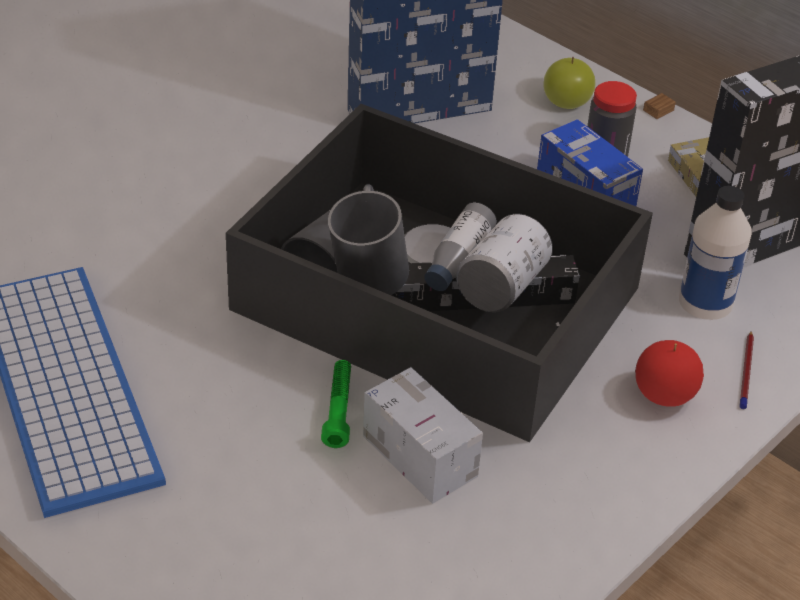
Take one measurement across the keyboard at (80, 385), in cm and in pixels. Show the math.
Real span: about 12.9 cm
Opposite edges: (10, 407), (123, 372)
Apparent span = sqrt((123 - 10)^2 + (407 - 372)^2) = 118 px
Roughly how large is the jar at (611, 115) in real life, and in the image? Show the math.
Real span: about 8.0 cm
Opposite edges: (607, 141), (617, 81)
Apparent span = sqrt((617 - 607)^2 + (141 - 81)^2) = 61 px
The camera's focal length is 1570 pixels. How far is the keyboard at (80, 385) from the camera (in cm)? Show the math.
Depth = focal length * real span / apparent span = 1570 * 12.9 / 118 = 171.6 cm
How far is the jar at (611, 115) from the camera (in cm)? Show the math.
Depth = focal length * real span / apparent span = 1570 * 8.0 / 61 = 205.9 cm
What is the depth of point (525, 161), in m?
2.107
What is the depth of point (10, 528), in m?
1.616
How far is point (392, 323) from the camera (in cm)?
173.3
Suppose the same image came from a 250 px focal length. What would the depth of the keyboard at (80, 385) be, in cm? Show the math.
Depth = focal length * real span / apparent span = 250 * 12.9 / 118 = 27.3 cm
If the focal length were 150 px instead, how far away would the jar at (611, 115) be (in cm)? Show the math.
Depth = focal length * real span / apparent span = 150 * 8.0 / 61 = 19.7 cm
